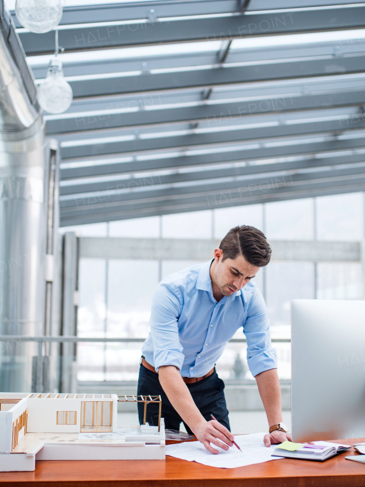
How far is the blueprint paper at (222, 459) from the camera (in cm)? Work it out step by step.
Edge pixels: (176, 457), (276, 446)
Actual size ≈ 32.5 cm
Size in the image = sqrt((276 - 176)^2 + (457 - 446)^2) = 101 px
Focal length ≈ 550 px
Depth = focal length * actual size / size in the image = 550 * 32.5 / 101 = 177.0 cm
